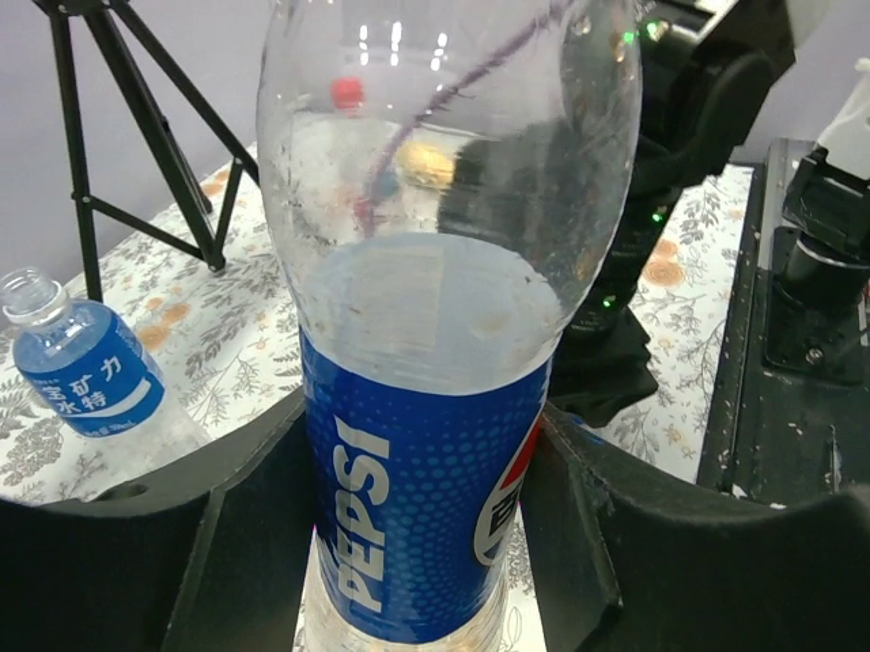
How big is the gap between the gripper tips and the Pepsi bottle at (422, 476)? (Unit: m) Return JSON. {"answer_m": 0.053}
